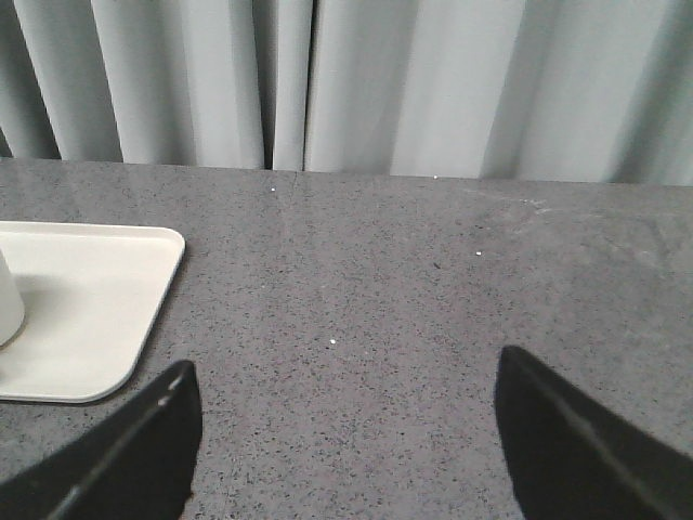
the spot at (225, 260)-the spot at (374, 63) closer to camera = The spot at (225, 260)
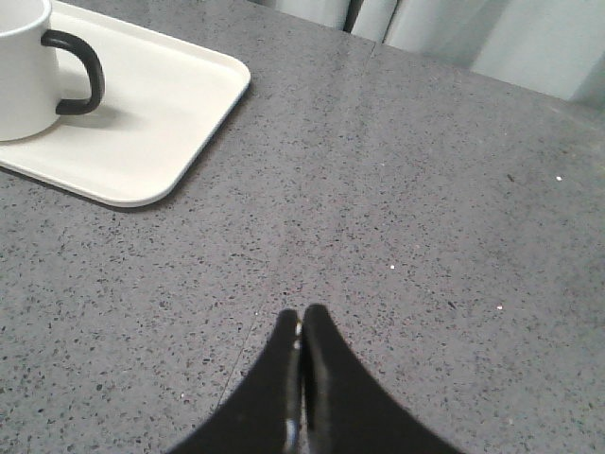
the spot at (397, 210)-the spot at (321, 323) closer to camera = The spot at (321, 323)
